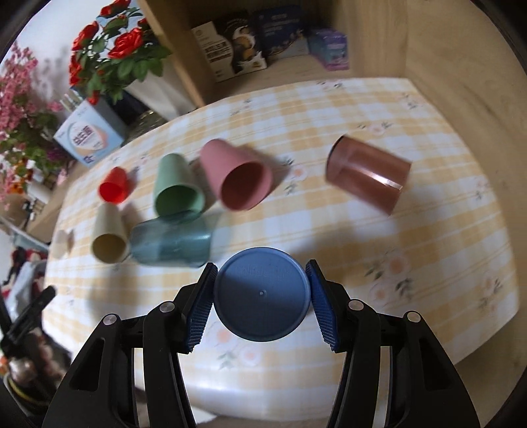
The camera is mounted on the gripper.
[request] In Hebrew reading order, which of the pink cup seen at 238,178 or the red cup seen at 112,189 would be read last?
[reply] the red cup
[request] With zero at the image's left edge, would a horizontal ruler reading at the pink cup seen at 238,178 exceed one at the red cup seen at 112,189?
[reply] yes
